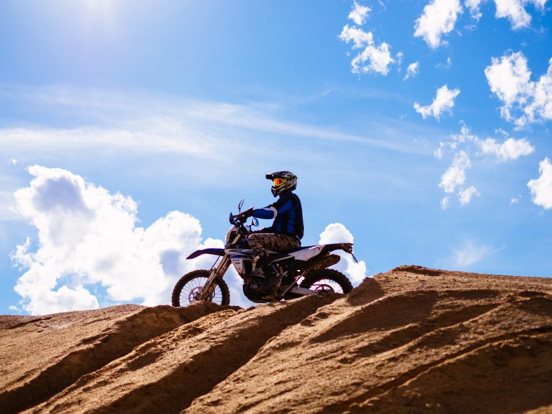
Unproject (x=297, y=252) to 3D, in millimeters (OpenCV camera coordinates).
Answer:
(344, 726, 10534)

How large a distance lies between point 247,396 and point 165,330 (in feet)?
11.7

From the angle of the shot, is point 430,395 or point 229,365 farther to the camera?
point 229,365

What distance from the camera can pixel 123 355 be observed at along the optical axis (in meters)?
9.06

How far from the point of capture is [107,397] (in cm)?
731

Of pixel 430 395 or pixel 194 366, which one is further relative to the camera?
pixel 194 366

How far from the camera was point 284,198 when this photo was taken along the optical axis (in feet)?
36.9

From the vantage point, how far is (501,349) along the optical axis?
18.9 feet

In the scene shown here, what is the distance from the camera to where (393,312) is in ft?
23.0

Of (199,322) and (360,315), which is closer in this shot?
(360,315)

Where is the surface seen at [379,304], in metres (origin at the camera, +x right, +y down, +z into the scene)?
(1.13, 1.06, 7.15)

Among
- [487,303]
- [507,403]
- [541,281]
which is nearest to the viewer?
[507,403]

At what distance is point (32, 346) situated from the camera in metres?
10.7

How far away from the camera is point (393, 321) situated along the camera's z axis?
6.80m

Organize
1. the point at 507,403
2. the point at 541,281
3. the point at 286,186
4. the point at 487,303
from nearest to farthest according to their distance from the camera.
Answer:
1. the point at 507,403
2. the point at 487,303
3. the point at 541,281
4. the point at 286,186

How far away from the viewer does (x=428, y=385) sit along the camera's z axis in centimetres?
554

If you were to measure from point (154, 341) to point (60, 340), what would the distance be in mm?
2527

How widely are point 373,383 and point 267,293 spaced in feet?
17.0

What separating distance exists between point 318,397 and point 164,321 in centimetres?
443

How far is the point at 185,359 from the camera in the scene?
7619 mm

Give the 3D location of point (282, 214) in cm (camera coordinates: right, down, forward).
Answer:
(11, 13, 1117)

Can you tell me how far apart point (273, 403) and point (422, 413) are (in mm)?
1378

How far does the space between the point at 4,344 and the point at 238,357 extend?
581 cm
